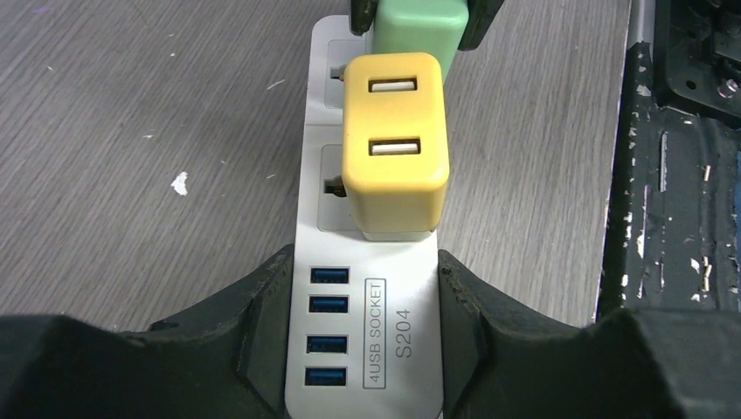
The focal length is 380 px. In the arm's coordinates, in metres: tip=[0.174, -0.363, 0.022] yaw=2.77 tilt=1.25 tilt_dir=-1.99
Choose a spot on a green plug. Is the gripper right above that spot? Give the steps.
Green plug: pixel (418, 25)
Spot straight below the gripper: (364, 257)
Offset right in the picture: about 0.006 m
Offset up in the picture: about 0.044 m
Picture right, in the arm's axes = (cos(yaw), sin(yaw)) = (cos(2.77), sin(2.77)) = (-0.932, 0.363)
Picture up, in the arm's axes = (-sin(yaw), cos(yaw)) = (-0.363, -0.932)
Move = offset right * picture right + offset up * picture up = 0.006 * (-0.932, 0.363) + 0.044 * (-0.363, -0.932) = (-0.022, -0.039) m
Goal = tip + move = (0.174, -0.363) + (-0.022, -0.039) = (0.152, -0.402) m
Length of the move = sqrt((-0.022)^2 + (-0.039)^2) = 0.045 m
Lined up (within 0.02 m)? 0.045 >= 0.02, so no
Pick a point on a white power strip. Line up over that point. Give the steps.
White power strip: pixel (363, 368)
Spot straight below the gripper: (364, 257)
Offset right in the picture: about -0.002 m
Offset up in the picture: about -0.041 m
Picture right, in the arm's axes = (cos(yaw), sin(yaw)) = (cos(2.77), sin(2.77)) = (-0.932, 0.363)
Picture up, in the arm's axes = (-sin(yaw), cos(yaw)) = (-0.363, -0.932)
Move = offset right * picture right + offset up * picture up = -0.002 * (-0.932, 0.363) + (-0.041) * (-0.363, -0.932) = (0.017, 0.037) m
Goal = tip + move = (0.174, -0.363) + (0.017, 0.037) = (0.191, -0.326) m
Length of the move = sqrt(0.017^2 + 0.037^2) = 0.041 m
Lined up already (within 0.02 m)? 0.041 >= 0.02, so no
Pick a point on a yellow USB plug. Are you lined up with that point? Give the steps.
Yellow USB plug: pixel (394, 131)
Spot straight below the gripper: (364, 257)
Offset right in the picture: about -0.001 m
Offset up in the picture: about 0.013 m
Picture right, in the arm's axes = (cos(yaw), sin(yaw)) = (cos(2.77), sin(2.77)) = (-0.932, 0.363)
Picture up, in the arm's axes = (-sin(yaw), cos(yaw)) = (-0.363, -0.932)
Move = offset right * picture right + offset up * picture up = -0.001 * (-0.932, 0.363) + 0.013 * (-0.363, -0.932) = (-0.004, -0.012) m
Goal = tip + move = (0.174, -0.363) + (-0.004, -0.012) = (0.170, -0.375) m
Length of the move = sqrt((-0.004)^2 + (-0.012)^2) = 0.013 m
Lined up (within 0.02 m)? 0.013 < 0.02, so yes
